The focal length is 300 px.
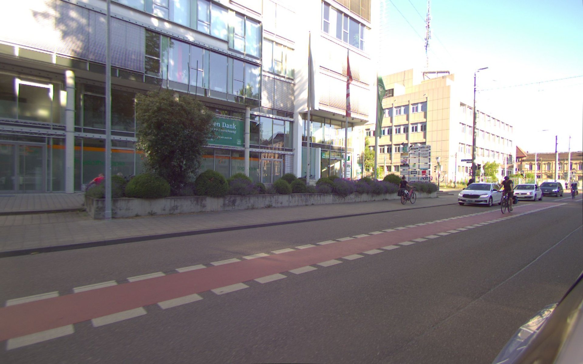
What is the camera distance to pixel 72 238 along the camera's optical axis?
7.15 m

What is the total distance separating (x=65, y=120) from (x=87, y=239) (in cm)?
1155

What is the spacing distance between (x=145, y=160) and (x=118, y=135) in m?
8.93

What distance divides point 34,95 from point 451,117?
7077 cm

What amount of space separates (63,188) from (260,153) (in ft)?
45.9

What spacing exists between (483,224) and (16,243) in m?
13.2

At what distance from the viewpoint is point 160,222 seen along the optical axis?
373 inches

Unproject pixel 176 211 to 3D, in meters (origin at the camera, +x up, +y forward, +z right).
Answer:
(-1.18, 11.16, -4.12)

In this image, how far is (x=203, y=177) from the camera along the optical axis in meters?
12.1

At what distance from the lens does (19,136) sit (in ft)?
52.9

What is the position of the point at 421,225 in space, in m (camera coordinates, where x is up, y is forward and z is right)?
(-1.51, 10.08, 4.46)

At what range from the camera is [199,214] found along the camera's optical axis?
36.6ft

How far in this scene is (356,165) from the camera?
122 feet

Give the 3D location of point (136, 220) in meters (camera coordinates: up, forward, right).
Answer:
(-1.30, 9.63, -4.83)

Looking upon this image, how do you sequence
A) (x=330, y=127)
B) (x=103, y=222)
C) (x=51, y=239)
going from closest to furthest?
(x=51, y=239), (x=103, y=222), (x=330, y=127)

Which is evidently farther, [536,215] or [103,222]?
[536,215]

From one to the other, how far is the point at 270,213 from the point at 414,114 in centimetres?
7032

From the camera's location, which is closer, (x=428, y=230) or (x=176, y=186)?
(x=428, y=230)

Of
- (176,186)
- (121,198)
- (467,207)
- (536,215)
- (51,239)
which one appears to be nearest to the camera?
(51,239)

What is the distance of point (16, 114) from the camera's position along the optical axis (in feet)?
50.6

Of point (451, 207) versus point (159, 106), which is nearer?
point (159, 106)

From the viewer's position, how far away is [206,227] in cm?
892

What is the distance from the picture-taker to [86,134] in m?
17.2
